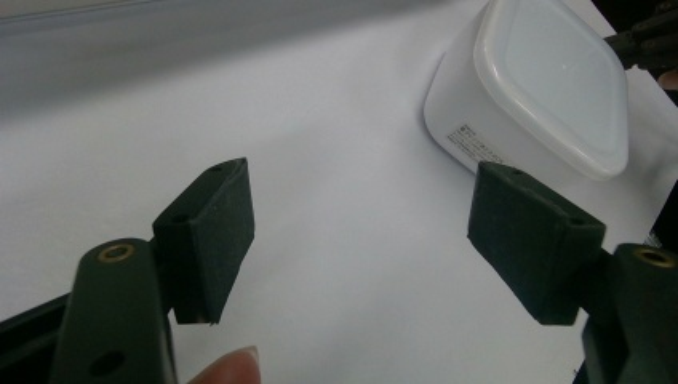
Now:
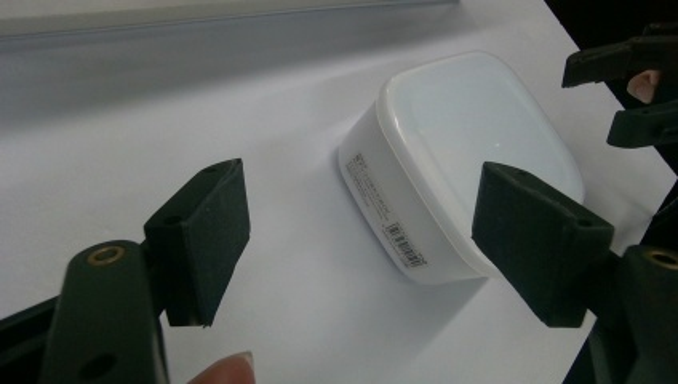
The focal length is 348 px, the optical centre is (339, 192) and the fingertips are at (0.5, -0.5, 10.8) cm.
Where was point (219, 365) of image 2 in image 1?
[224, 361]
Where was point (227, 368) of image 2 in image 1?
[232, 364]
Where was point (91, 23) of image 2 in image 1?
[80, 1]
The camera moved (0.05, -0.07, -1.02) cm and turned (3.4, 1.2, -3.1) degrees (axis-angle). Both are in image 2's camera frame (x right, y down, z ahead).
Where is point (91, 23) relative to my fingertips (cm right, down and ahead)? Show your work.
Same point in image 1: (80, 1)
Lens distortion: small
With the camera's turn undone = (80, 1) rotated by (-3.4, -1.2, 3.1) degrees = (87, 11)
Disparity in y = 11 - 23 = -12 px
Pixels from centre = 11 - 192 = -181 px
Depth = (focal length * move down - pixels from centre * move ahead) / disparity = (348 * (-0.07) - (-181) * (-1.02)) / (-12) = (-24.36 - 184.62) / (-12) = -208.98 / (-12) = 17.4 cm
Right of the camera ≈ -12.5 cm
Down from the camera ≈ -8.6 cm
Offset = (right, down, depth) - fingertips = (-12.5, -8.6, 17.4) - (0.5, -0.5, 10.8) = (-13.0, -8.1, 6.6) cm
Between the fingers? no
